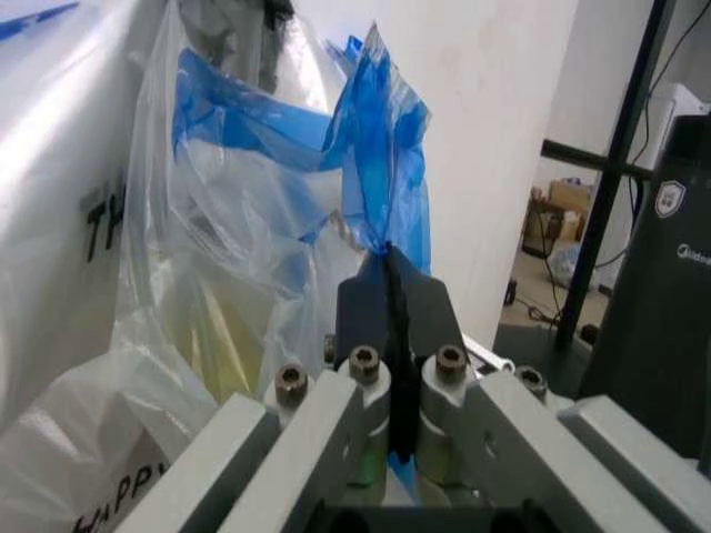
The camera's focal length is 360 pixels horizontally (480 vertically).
Measured from the camera, the surface at (46, 93) is 0.175 m away.
Measured from the camera, the surface at (634, 405) is 0.576 m away.
Measured from the camera, the surface at (517, 210) is 0.573 m away.
Measured from the camera, the surface at (218, 58) is 0.237 m away.
Measured from the camera, the surface at (22, 334) is 0.170 m away.
Measured from the camera, the surface at (19, 241) is 0.163 m away.
